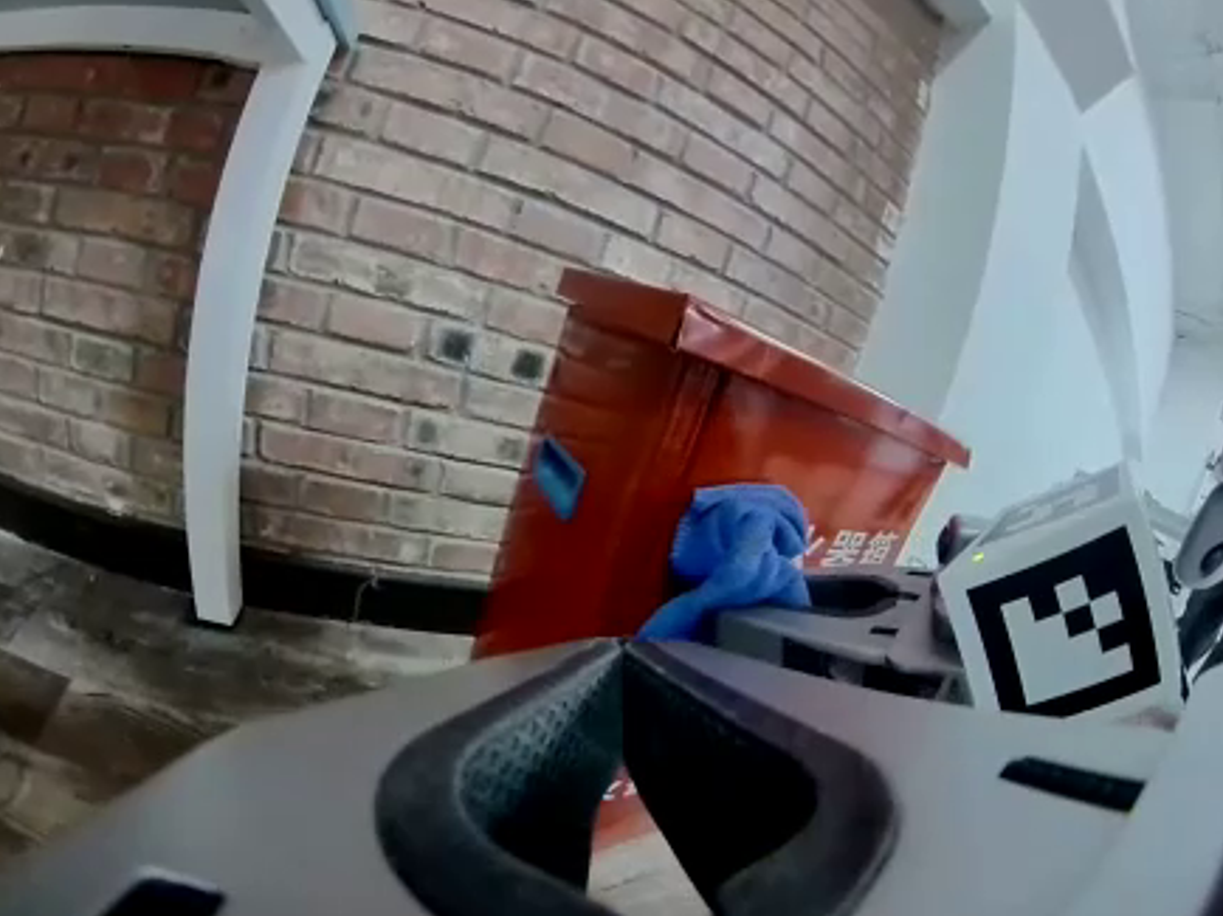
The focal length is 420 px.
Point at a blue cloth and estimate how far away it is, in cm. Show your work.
Position in the image: (739, 542)
Endpoints: (724, 486), (724, 607)
Apparent span = 607 - 486 = 121 px
Actual span: about 6.0 cm
Distance = focal length * actual span / apparent span = 420 * 6.0 / 121 = 20.8 cm
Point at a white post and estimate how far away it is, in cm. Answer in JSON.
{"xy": [243, 215], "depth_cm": 31.1}
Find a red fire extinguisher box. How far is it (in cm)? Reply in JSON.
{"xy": [663, 401], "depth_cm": 20.1}
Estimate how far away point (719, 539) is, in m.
0.205
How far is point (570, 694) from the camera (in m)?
0.084
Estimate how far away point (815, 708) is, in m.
0.067
